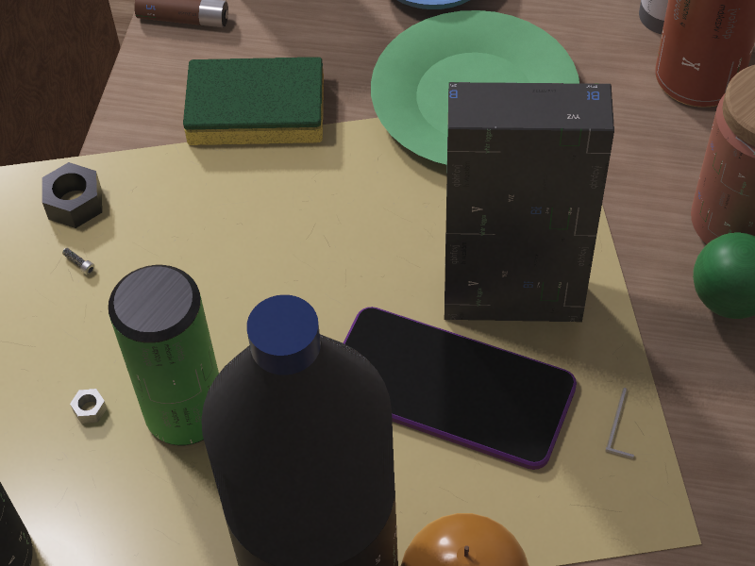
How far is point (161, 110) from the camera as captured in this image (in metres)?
1.076

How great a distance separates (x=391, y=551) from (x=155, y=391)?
0.189m

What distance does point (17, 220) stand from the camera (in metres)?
1.022

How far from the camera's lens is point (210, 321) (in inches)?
38.17

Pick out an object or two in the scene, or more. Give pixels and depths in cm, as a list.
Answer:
- sponge [254, 101]: 104.5 cm
- bolt [79, 261]: 99.2 cm

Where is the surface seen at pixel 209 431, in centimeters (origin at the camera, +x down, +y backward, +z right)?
(6.8, -65.3, -7.7)

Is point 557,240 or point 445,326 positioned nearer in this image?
point 557,240

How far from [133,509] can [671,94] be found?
49.4 cm

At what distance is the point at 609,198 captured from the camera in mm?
1019

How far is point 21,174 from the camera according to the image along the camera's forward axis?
104.5cm

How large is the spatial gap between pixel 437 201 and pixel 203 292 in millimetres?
178

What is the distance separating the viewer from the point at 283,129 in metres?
1.039

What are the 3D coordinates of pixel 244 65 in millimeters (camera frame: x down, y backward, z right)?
(-161, -1065, -98)

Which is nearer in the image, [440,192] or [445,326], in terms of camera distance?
[445,326]

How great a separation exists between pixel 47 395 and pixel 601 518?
36.6 cm

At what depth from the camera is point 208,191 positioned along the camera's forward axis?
1031 mm

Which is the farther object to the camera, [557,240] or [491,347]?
[491,347]

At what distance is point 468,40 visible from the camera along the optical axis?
1.095m
